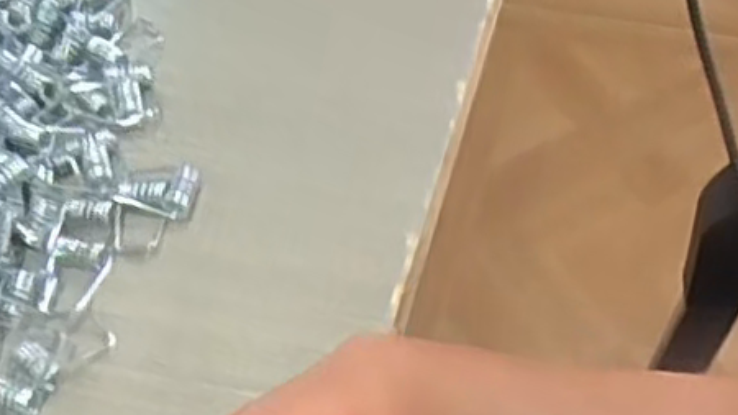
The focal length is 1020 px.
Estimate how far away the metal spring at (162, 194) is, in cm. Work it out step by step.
Edge pixels: (114, 202), (200, 185)
Physical size ≈ 2.5 cm
Size in pixels = √((200 − 114)² + (202 − 185)²) = 88 px
Distance from the camera = focal length × physical size / size in pixels = 1020 × 2.5 / 88 = 29.0 cm
